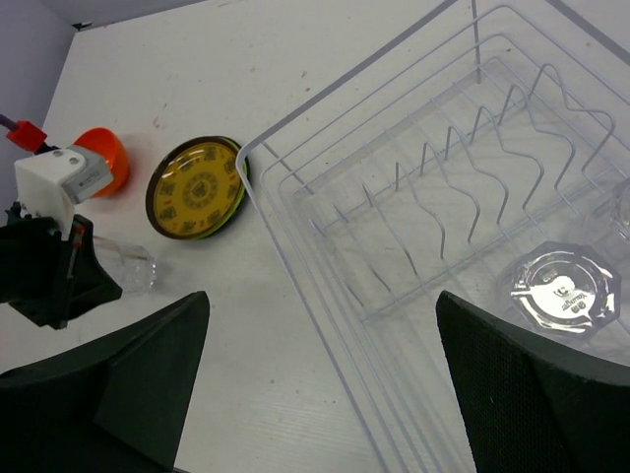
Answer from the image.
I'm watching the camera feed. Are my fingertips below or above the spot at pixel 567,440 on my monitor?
The fingertips appear above the spot at pixel 567,440 in the image.
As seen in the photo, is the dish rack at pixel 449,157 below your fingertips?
No.
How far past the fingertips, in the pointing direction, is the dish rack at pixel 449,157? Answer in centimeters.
26.1 cm forward.
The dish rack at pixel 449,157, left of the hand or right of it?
Right for the dish rack at pixel 449,157.
